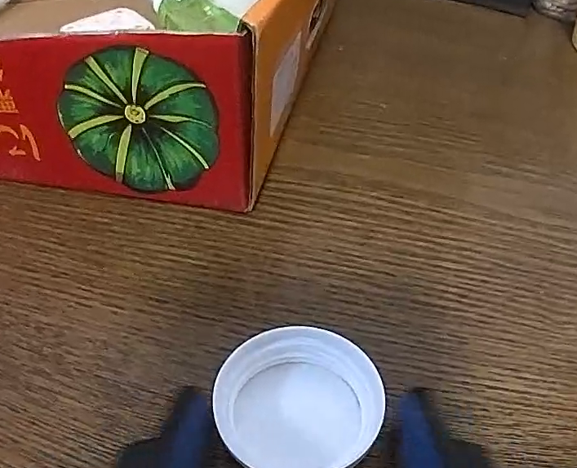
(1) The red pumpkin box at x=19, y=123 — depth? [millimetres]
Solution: 161 millimetres.
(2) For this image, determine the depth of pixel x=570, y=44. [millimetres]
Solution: 310 millimetres.
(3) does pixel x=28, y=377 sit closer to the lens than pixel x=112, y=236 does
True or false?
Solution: True.
